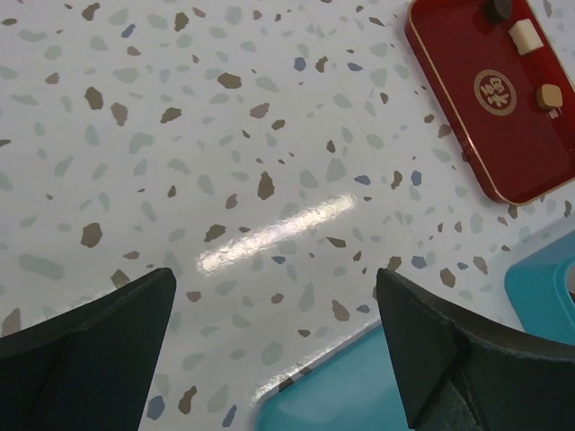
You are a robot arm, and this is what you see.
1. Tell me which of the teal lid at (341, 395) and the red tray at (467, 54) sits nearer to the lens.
teal lid
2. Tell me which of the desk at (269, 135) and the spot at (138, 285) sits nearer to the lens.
spot at (138, 285)
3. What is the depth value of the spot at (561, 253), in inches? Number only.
12.5
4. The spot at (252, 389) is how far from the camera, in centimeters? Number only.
26.6
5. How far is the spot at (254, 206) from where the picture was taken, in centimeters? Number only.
29.5
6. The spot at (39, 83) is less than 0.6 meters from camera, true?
yes
